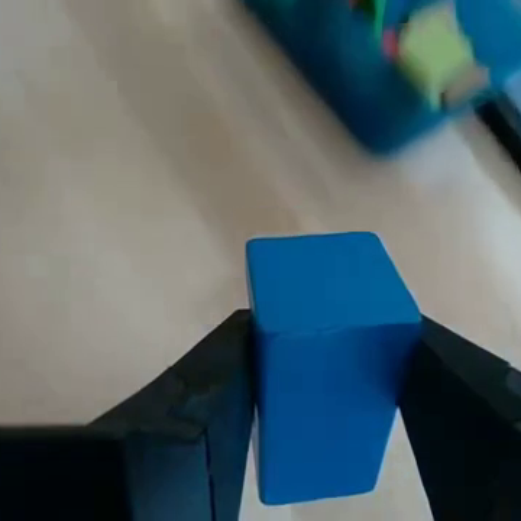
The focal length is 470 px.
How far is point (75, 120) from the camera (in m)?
0.256
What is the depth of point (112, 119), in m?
0.264
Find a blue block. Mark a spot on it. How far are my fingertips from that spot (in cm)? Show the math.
Where the fingertips would meet: pixel (326, 342), depth ≈ 10.9 cm
Blue block: pixel (332, 303), depth ≈ 8.9 cm
Ahead = object depth − fingertip depth = 8.9 − 10.9 = -2.0 cm
Right of the fingertips ≈ -0.1 cm
Down from the fingertips ≈ -1.1 cm
Total distance = √(ahead² + right² + down²) = √((-2.0)² + (-0.1)² + (-1.1)²) = 2.3 cm
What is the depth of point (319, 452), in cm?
10.4
